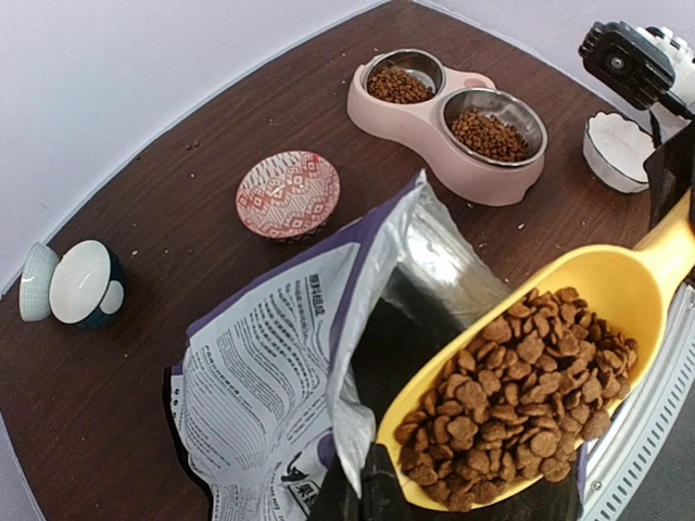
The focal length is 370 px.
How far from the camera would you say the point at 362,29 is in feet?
2.000

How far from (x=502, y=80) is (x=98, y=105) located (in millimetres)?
655

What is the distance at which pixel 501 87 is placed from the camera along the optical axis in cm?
52.0

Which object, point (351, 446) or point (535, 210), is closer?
point (351, 446)

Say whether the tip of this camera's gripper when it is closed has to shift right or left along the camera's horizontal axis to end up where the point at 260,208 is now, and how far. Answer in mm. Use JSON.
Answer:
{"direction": "left", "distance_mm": 116}

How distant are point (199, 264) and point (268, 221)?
0.104m

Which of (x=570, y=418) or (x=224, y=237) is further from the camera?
(x=224, y=237)

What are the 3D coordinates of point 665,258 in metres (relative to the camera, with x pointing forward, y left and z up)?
(0.106, -0.118, 0.005)

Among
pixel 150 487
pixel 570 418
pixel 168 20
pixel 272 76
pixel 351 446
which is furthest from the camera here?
pixel 272 76

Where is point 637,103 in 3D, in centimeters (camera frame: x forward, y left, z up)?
(15.1, -16.0, 9.6)

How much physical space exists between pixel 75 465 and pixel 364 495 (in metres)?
0.484

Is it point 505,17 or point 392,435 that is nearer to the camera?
point 392,435

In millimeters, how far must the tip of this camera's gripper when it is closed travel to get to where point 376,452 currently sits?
12

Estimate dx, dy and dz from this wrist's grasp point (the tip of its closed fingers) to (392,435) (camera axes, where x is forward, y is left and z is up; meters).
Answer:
(0.012, -0.010, 0.002)

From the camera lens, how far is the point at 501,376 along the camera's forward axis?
10.7 cm

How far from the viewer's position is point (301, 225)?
1.381ft

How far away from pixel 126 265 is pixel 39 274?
0.127 m

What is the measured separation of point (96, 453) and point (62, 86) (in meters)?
0.501

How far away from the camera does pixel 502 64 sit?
21.55 inches

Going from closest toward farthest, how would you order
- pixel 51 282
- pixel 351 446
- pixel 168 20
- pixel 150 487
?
pixel 351 446 < pixel 150 487 < pixel 51 282 < pixel 168 20

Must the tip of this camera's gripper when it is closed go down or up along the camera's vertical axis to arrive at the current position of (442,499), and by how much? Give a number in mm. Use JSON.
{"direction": "down", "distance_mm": 18}

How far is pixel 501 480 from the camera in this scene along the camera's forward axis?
0.097m

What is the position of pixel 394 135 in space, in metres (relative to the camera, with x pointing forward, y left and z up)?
(0.469, -0.051, 0.185)

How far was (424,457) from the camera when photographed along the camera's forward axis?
10.0 centimetres

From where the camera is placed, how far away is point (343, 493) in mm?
67

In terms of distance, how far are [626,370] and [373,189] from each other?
377 millimetres

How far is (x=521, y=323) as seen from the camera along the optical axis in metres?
0.113
